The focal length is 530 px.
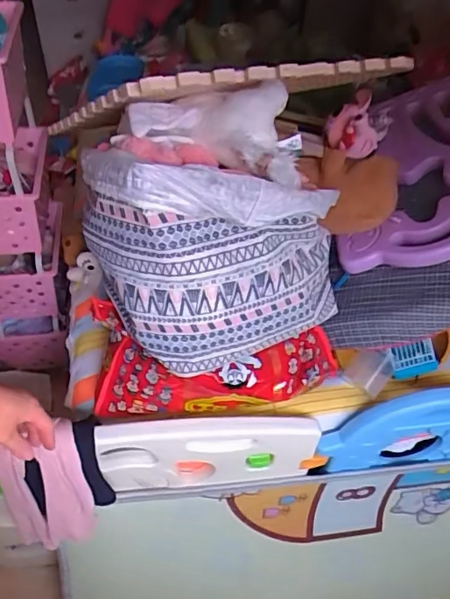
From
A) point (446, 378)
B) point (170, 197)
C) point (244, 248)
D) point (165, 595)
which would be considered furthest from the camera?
point (165, 595)

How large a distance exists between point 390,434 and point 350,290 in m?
0.283

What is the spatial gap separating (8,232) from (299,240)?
728mm

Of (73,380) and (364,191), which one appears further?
(73,380)

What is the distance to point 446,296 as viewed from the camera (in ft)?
3.004

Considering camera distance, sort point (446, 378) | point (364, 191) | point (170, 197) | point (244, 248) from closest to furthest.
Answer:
1. point (170, 197)
2. point (244, 248)
3. point (364, 191)
4. point (446, 378)

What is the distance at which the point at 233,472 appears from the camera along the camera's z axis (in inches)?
40.50

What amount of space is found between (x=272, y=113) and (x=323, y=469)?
0.697 meters

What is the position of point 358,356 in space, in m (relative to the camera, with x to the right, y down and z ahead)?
(0.262, 0.112, 1.044)

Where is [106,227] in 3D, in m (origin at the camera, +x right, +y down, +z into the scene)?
(-0.179, -0.108, 0.794)

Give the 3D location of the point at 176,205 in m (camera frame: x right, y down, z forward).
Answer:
(-0.066, -0.127, 0.724)

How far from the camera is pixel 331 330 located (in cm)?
100.6

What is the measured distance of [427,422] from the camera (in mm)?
992

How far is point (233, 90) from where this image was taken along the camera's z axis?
2.817ft

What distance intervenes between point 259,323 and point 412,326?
28.9 centimetres

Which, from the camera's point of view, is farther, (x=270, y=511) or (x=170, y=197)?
(x=270, y=511)

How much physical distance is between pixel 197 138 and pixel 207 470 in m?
0.609

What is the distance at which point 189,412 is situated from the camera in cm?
94.7

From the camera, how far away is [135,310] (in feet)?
2.702

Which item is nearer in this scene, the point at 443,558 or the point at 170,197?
the point at 170,197

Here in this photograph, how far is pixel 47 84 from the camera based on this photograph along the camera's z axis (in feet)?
7.969

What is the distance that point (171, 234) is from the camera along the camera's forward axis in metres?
0.732

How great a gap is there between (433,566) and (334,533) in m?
0.261
